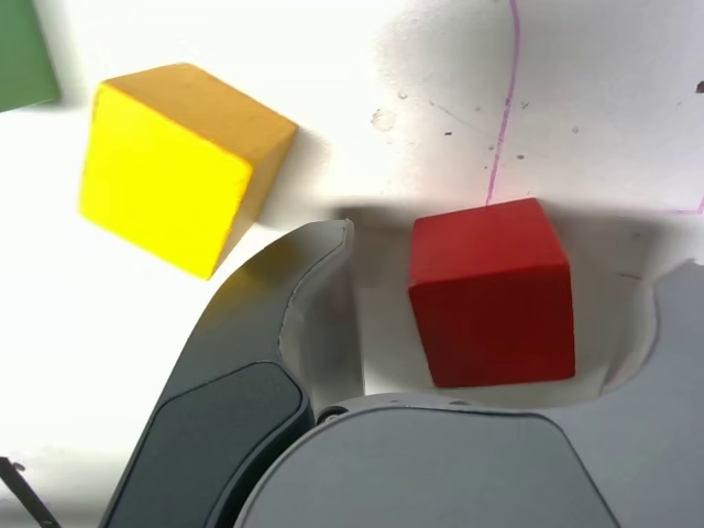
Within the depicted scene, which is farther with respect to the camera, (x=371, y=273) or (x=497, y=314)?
(x=371, y=273)

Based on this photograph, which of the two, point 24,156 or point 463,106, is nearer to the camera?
point 463,106

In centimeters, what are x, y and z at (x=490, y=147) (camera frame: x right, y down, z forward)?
(4.3, -3.6, 13.0)

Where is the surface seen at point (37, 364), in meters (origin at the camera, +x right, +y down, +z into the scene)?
(-0.163, 0.053, 0.223)

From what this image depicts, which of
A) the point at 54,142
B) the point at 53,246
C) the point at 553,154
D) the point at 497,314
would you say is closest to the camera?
the point at 497,314

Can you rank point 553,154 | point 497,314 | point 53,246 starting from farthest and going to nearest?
point 53,246
point 553,154
point 497,314

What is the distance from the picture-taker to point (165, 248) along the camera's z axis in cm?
11.8

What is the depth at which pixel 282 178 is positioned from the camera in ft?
0.480

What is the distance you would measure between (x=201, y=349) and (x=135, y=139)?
0.057 metres

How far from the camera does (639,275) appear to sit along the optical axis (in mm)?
144

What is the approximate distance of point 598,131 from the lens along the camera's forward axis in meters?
0.123

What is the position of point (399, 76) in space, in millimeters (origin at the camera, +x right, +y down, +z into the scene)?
(15, -55, 124)

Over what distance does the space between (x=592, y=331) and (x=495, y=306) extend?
0.076 metres

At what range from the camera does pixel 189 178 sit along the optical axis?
106 millimetres

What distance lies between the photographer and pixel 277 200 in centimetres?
15.1

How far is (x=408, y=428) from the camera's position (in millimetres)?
58

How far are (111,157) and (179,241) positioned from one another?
0.086ft

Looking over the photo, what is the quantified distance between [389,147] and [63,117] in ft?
0.373

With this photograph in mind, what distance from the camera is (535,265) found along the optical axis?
0.334 ft

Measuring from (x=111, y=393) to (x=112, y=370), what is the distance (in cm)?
1.9

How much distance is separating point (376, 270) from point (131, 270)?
10.3cm

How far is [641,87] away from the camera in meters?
0.116

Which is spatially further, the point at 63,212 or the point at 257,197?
the point at 63,212
